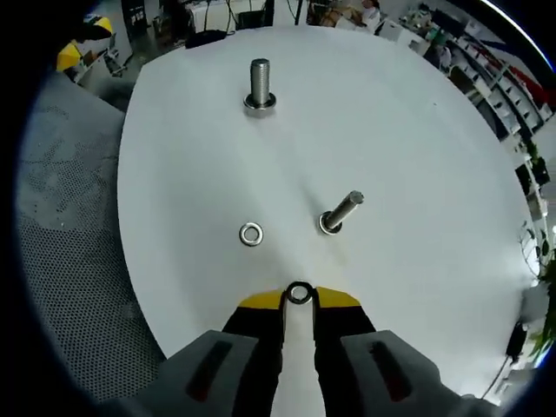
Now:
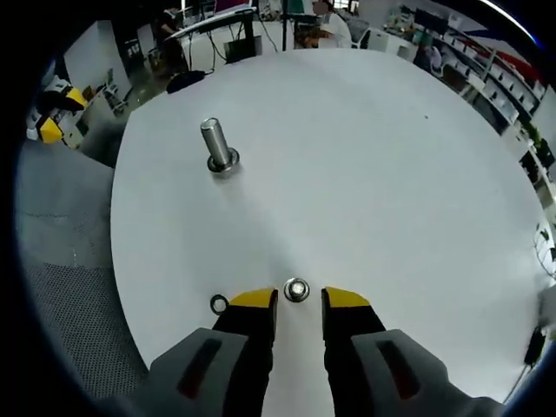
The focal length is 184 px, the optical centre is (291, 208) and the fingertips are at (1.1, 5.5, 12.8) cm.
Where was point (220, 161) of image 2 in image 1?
[258, 100]
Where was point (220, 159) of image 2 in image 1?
[258, 98]
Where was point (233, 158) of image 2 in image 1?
[270, 101]
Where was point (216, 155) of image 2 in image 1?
[257, 93]
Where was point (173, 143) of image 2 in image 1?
[199, 87]
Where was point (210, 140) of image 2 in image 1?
[256, 78]
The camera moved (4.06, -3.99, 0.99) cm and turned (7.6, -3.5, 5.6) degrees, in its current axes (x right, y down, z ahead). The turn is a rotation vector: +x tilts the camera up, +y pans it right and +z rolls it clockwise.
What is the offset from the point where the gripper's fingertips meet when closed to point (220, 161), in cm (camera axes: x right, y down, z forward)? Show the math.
Match in image 1: (258, 100)
Lens distortion: noticeable, but triangulation still works here
Corrected for the turn = (258, 100) rotated by (-7.6, 3.5, -5.6) degrees = (263, 134)
Disparity in x = 263 - 220 = 43 px
Pixels from centre = 263 - 291 = -28 px
Depth = (focal length * move right - pixels from centre * move ahead) / disparity = (184 * 4.06 - (-28) * 0.99) / 43 = (747.04 - (-27.72)) / 43 = 774.76 / 43 = 18.0 cm
Right of the camera ~ -7.6 cm
Down from the camera ~ -5.0 cm
Offset = (right, down, depth) - fingertips = (-7.6, -5.0, 18.0) - (1.1, 5.5, 12.8) = (-8.7, -10.5, 5.2) cm
Between the fingers? no
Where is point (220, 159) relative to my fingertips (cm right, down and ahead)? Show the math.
Match in image 1: (258, 98)
Lens distortion: noticeable, but triangulation still works here
Corrected for the turn = (258, 98) rotated by (-7.6, 3.5, -5.6) degrees = (263, 133)
Disparity in x = 263 - 220 = 43 px
Pixels from centre = 263 - 291 = -28 px
Depth = (focal length * move right - pixels from centre * move ahead) / disparity = (184 * 4.06 - (-28) * 0.99) / 43 = (747.04 - (-27.72)) / 43 = 774.76 / 43 = 18.0 cm
Right of the camera ~ -7.6 cm
Down from the camera ~ -5.2 cm
Offset = (right, down, depth) - fingertips = (-7.6, -5.2, 18.0) - (1.1, 5.5, 12.8) = (-8.7, -10.7, 5.2) cm
Between the fingers? no
